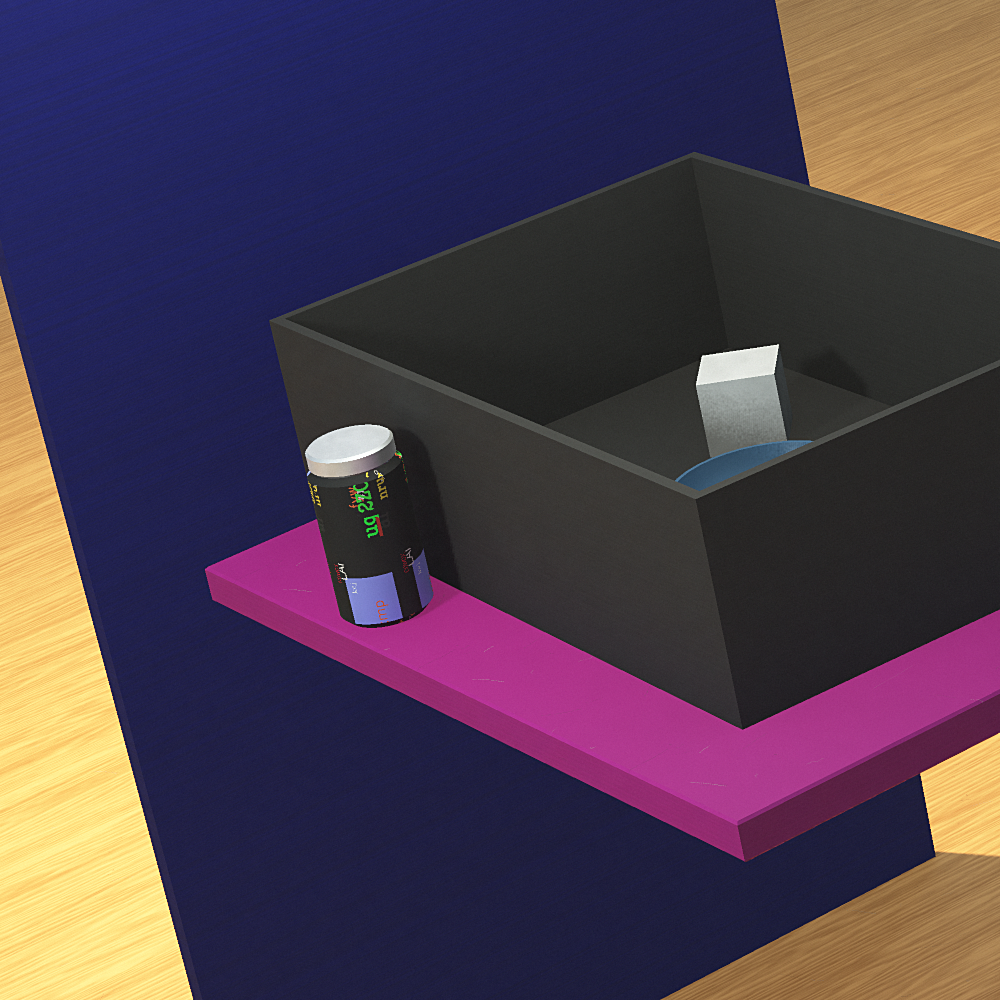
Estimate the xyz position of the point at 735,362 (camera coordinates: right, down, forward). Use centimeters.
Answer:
(18.2, -10.6, 327.7)

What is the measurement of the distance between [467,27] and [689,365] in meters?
0.35

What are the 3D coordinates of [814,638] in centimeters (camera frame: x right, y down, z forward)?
(21.1, 9.3, 284.4)

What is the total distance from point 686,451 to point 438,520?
25.6cm

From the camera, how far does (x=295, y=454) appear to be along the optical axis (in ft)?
11.65

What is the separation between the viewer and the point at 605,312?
11.192ft

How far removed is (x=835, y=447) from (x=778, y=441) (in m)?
0.44

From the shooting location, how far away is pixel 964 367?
10.433 ft

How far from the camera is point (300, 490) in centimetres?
356.2

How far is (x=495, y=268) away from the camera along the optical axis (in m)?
3.35

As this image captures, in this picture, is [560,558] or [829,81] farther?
[829,81]

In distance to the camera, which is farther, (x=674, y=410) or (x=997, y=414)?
(x=674, y=410)

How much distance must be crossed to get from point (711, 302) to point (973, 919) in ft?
2.48

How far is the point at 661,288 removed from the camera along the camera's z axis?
3434 millimetres

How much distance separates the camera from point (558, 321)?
3390mm

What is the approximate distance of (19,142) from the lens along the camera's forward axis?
10.988 ft

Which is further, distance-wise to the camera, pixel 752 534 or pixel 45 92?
pixel 45 92

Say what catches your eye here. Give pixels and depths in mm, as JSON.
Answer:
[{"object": "cube", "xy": [744, 399], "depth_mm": 3249}]
